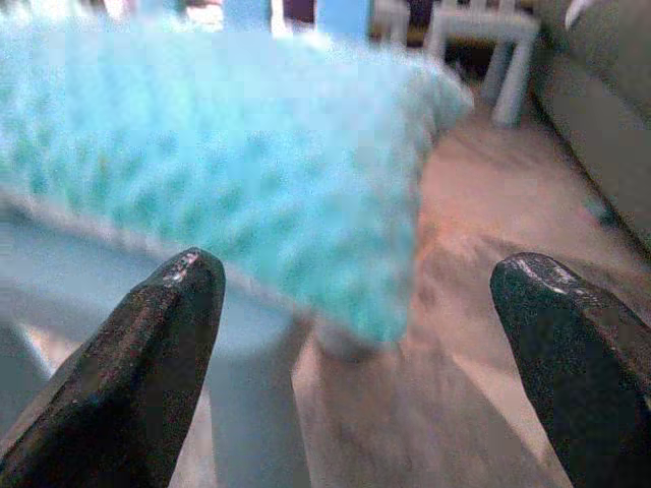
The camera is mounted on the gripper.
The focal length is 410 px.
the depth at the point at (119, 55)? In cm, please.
20 centimetres
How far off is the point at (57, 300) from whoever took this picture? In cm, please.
19 centimetres
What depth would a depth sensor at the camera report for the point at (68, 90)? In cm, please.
19 centimetres
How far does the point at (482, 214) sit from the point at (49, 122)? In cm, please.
79 centimetres
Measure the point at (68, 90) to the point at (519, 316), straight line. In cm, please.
21 centimetres
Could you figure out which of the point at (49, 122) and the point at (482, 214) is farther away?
the point at (482, 214)
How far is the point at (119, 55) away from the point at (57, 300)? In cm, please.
12 centimetres
